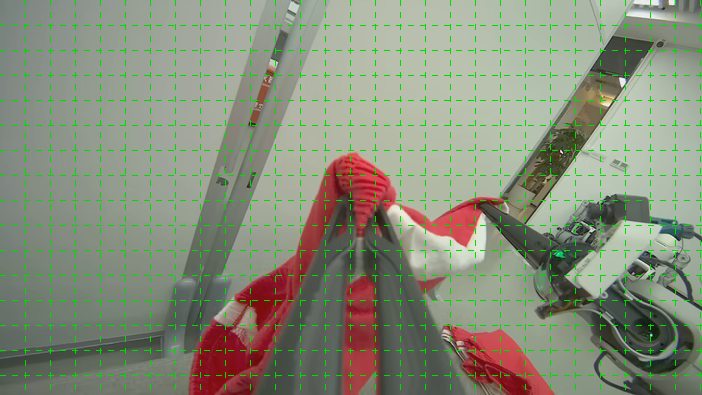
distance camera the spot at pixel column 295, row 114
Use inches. 19.1 inches
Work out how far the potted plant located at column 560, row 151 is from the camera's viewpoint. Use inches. 161.2 inches
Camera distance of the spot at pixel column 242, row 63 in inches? 15.8 inches
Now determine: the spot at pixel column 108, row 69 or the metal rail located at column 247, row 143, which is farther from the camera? The metal rail located at column 247, row 143
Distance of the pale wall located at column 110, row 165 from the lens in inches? 14.9 inches
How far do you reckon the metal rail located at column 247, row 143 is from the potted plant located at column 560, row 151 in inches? 196.7 inches
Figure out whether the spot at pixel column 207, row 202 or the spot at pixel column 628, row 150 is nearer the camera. The spot at pixel column 207, row 202
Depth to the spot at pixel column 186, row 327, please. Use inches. 24.2 inches
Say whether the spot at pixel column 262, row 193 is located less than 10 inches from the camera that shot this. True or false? False
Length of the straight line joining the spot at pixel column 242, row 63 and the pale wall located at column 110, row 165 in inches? 9.7 inches
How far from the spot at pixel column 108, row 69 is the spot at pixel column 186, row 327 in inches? 22.2 inches
